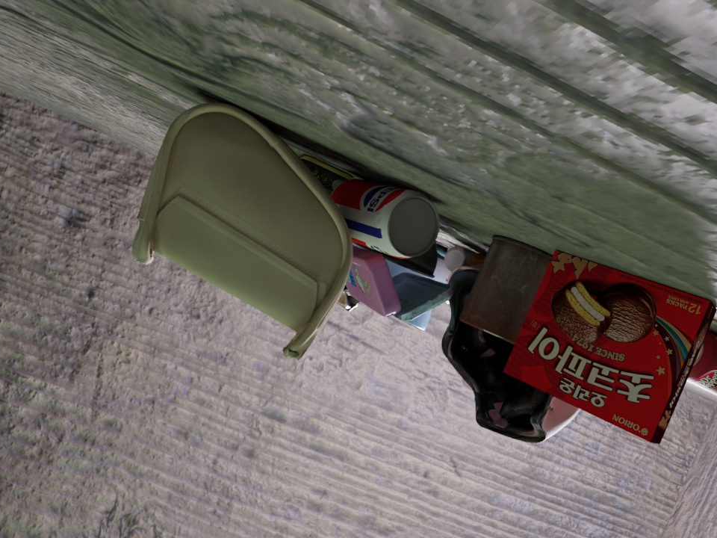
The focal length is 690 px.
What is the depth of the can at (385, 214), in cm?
73.4
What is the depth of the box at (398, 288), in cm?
87.9
